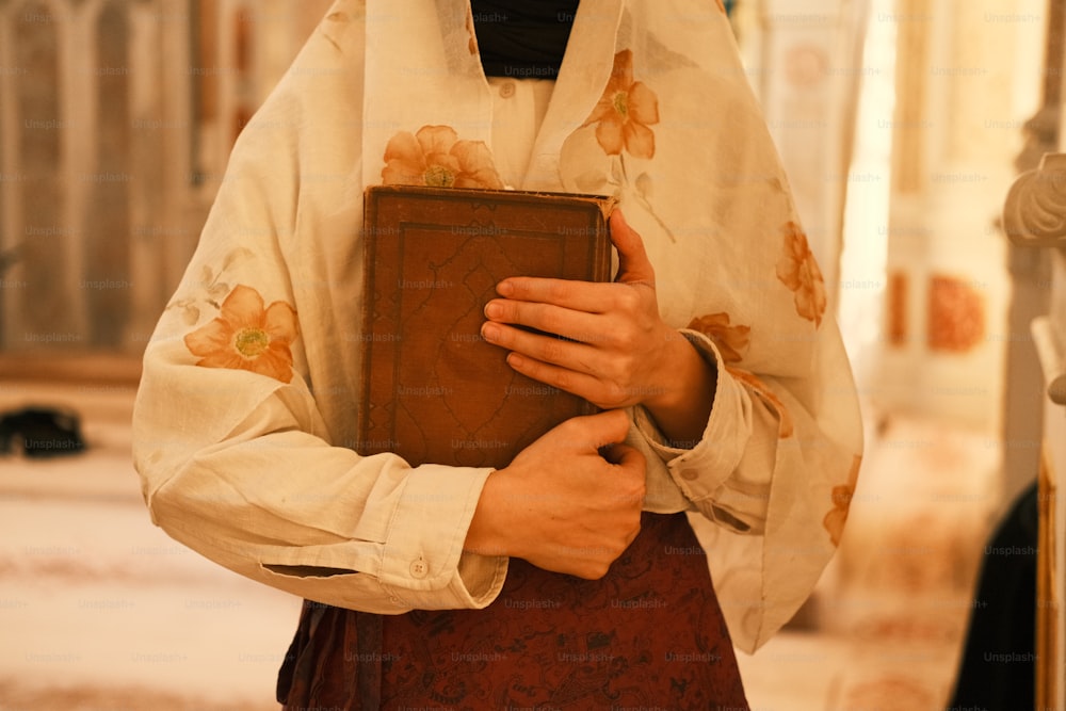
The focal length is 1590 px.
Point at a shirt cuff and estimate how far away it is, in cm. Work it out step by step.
Position in the image: (715, 436)
Edges: (692, 500), (717, 351)
Size in pixels = √((717 − 692)² + (500 − 351)²) = 151 px
True size ≈ 11.9 cm
Depth = focal length × true size ÷ size in pixels = 1590 × 11.9 ÷ 151 = 125.3 cm
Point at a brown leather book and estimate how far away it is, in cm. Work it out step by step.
Position in the image: (448, 318)
Edges: (416, 465), (501, 192)
Size in pixels = √((501 − 416)² + (465 − 192)²) = 286 px
True size ≈ 20.8 cm
Depth = focal length × true size ÷ size in pixels = 1590 × 20.8 ÷ 286 = 115.6 cm
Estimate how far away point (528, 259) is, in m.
1.157
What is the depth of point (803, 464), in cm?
132.2
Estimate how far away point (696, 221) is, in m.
1.301
